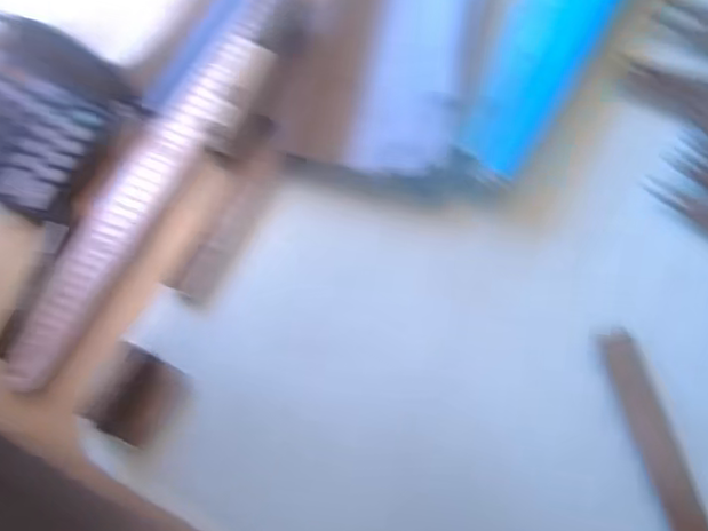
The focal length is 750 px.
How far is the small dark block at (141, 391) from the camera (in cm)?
58.4
